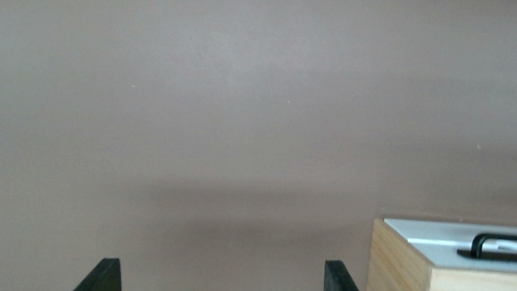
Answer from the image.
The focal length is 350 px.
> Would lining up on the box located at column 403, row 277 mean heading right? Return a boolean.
true
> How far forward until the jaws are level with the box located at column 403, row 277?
about 12.9 in
